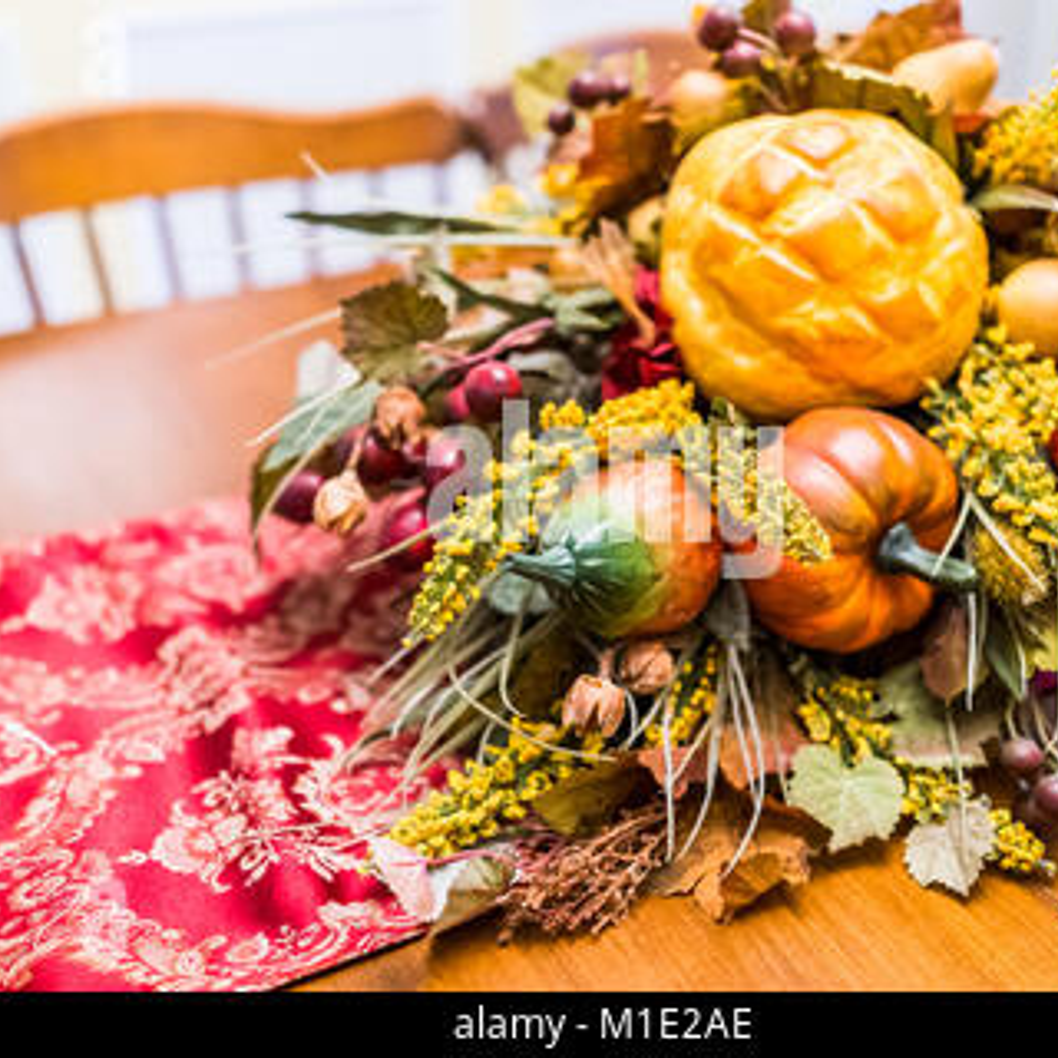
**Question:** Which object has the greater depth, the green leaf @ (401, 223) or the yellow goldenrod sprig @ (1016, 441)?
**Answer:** My answer is the green leaf.

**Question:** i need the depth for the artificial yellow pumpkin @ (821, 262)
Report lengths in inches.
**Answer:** I'd say 25.6 in.

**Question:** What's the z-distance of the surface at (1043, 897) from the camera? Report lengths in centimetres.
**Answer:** 63.3 cm, roughly.

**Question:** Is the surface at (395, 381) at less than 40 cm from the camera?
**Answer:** no

